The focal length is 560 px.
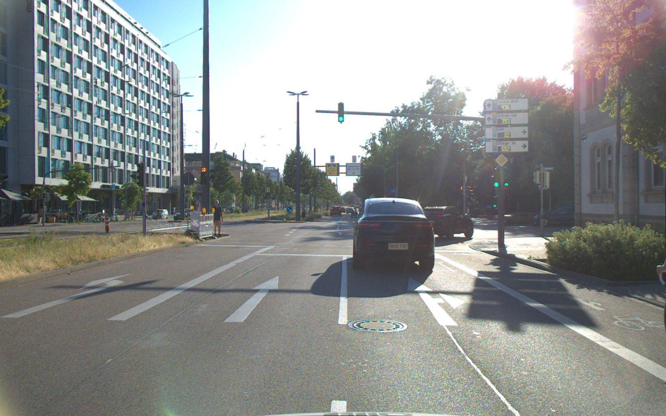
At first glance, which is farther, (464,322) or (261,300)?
(261,300)

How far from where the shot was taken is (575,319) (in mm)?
7904

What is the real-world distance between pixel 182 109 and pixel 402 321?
5337cm

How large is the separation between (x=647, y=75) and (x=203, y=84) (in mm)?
18827

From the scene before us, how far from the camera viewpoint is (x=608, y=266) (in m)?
12.2

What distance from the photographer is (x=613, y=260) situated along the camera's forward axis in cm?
1220

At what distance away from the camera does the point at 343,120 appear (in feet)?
81.7

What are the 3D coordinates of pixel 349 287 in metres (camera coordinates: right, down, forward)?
(0.21, 1.52, 10.73)

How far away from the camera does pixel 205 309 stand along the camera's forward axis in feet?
27.6

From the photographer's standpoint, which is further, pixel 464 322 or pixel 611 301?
pixel 611 301

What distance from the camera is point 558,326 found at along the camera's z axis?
24.4 feet

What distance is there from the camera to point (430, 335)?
6.80m

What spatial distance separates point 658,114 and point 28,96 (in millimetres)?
70835

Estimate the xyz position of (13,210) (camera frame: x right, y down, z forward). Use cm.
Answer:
(-3853, 62, 6640)

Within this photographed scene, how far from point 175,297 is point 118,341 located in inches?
122

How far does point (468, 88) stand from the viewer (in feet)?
240

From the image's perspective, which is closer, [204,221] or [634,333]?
[634,333]

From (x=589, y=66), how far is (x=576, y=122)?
452 inches

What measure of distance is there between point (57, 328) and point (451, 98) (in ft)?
230

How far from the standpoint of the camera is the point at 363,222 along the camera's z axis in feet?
43.2

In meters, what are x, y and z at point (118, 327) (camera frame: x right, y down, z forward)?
(-2.74, 1.46, 6.98)

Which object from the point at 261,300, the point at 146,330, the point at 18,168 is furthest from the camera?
the point at 18,168

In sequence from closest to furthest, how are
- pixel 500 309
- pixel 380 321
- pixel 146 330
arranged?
pixel 146 330
pixel 380 321
pixel 500 309
